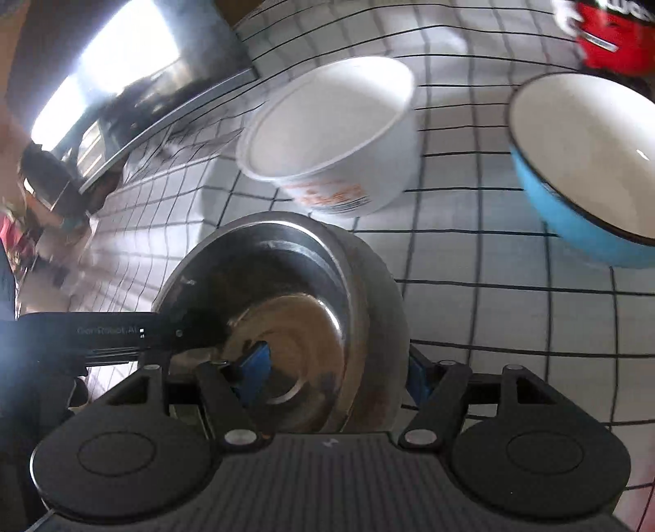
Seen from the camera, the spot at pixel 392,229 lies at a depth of 230 millimetres.
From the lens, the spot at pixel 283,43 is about 329 millimetres away.
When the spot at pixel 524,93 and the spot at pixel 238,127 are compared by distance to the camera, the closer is the spot at pixel 524,93.
